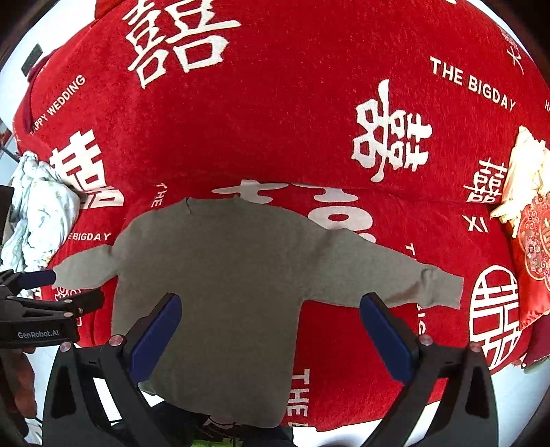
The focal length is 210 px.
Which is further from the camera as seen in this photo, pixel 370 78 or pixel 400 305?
pixel 400 305

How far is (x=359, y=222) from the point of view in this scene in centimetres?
41.2

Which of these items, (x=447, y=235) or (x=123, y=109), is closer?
(x=123, y=109)

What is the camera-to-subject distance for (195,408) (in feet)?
0.933

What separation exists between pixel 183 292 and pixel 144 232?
0.632 ft

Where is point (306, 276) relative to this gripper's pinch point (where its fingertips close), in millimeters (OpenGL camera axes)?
(61, -35, -227)

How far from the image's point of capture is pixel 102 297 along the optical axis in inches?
5.29

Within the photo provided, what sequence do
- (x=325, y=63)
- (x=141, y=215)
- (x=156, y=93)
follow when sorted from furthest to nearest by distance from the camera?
(x=141, y=215), (x=156, y=93), (x=325, y=63)

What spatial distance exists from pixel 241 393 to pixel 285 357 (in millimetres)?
106

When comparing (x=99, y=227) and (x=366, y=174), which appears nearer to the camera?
(x=366, y=174)

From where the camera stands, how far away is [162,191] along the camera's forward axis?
1.709 ft

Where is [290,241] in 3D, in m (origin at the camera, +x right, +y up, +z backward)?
(0.037, -0.012, -0.388)

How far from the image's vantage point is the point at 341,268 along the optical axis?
0.362 metres

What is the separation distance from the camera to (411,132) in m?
0.309

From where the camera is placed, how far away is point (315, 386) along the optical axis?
0.921 feet

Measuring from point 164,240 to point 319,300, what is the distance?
1.122 feet

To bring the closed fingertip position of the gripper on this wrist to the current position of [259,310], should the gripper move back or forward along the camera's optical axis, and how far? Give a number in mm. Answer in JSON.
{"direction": "forward", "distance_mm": 208}

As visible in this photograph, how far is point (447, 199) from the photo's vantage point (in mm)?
389

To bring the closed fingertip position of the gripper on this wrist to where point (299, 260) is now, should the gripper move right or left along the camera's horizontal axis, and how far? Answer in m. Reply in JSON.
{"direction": "right", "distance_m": 0.050}

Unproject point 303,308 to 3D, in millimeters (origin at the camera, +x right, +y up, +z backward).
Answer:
(57, -124, -338)

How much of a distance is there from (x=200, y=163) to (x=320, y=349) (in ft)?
1.358

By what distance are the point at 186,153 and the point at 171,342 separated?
37.1 cm

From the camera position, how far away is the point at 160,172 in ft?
1.396

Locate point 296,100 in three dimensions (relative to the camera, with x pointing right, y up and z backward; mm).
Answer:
(44, 225, -301)

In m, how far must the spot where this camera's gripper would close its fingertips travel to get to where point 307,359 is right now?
0.247

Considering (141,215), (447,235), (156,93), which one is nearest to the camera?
(156,93)

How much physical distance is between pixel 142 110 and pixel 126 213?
13.18 inches
